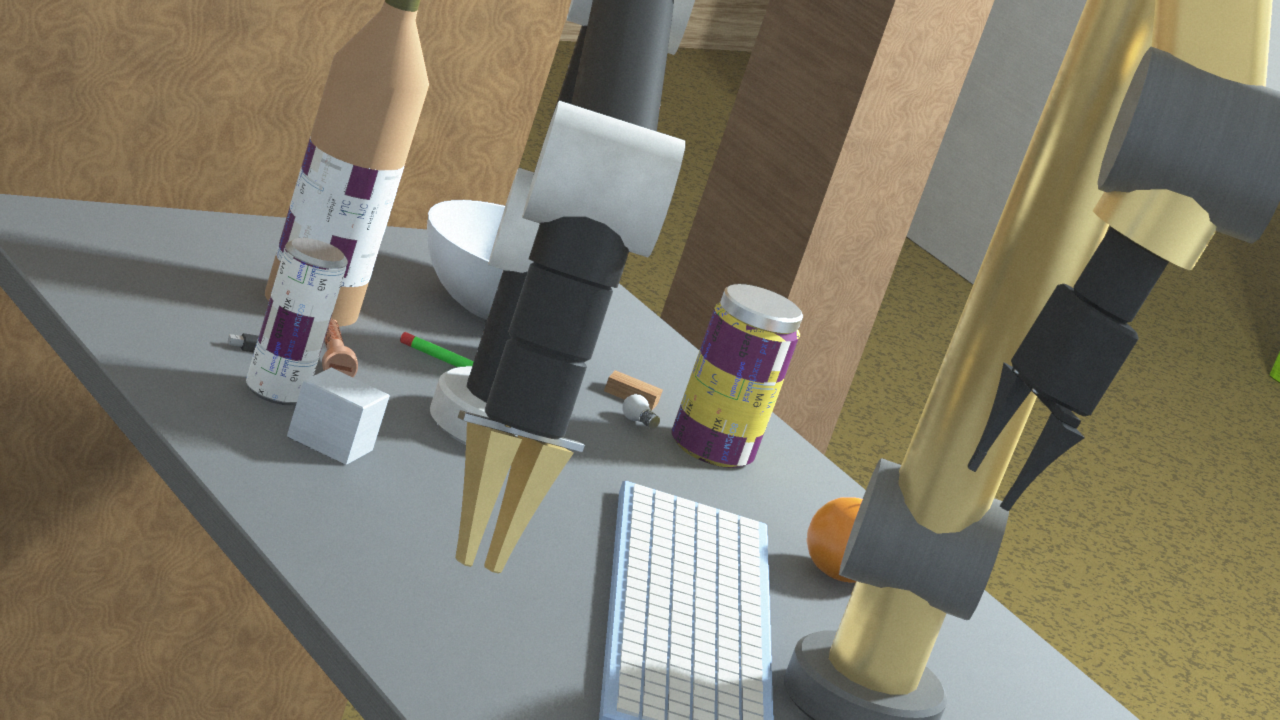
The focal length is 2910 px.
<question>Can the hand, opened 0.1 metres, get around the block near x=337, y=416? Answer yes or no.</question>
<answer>yes</answer>
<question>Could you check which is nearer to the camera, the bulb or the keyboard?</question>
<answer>The keyboard, I think.</answer>
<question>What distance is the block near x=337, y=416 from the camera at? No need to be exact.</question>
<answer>2.4 metres.</answer>
